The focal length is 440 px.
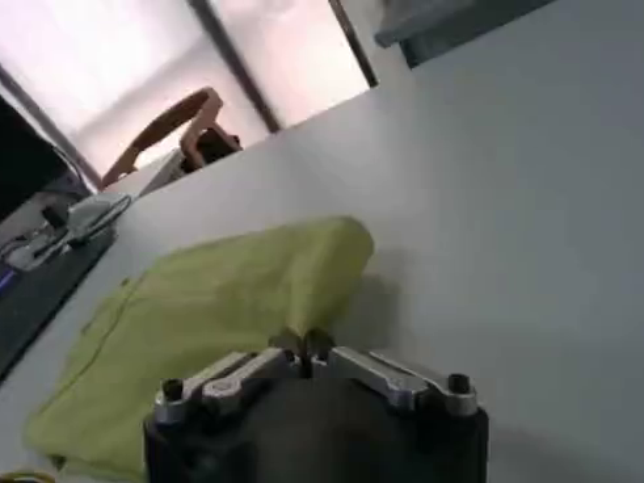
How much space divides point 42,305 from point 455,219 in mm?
534

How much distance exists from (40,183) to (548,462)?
1.17 m

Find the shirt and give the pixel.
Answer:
(219,315)

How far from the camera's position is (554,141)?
274 millimetres

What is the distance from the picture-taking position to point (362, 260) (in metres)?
0.26

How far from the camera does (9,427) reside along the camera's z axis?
14.23 inches

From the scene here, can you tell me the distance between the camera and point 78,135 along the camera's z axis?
2255 millimetres

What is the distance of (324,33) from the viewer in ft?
5.22

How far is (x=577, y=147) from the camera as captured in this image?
259 millimetres

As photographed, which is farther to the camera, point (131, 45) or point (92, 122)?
point (92, 122)

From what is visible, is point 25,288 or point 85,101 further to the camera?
point 85,101

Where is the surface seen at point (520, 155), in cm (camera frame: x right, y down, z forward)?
(12.4, -5.4, 28.2)

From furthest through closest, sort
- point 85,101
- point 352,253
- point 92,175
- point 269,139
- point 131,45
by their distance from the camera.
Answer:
point 92,175
point 85,101
point 131,45
point 269,139
point 352,253

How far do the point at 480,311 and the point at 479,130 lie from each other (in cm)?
17.4

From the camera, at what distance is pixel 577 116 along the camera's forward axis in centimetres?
28.2

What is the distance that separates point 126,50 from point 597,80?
79.62 inches

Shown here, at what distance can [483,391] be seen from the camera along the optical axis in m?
0.18

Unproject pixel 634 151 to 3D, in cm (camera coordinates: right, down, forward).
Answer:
(16.0, -4.6, 23.4)
